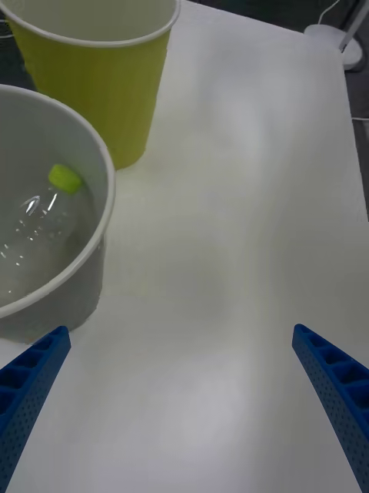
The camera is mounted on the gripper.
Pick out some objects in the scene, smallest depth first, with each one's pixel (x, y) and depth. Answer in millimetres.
- yellow-green bucket: [104, 60]; 325 mm
- clear plastic bottle: [34, 236]; 441 mm
- white round lamp base: [352, 55]; 2231 mm

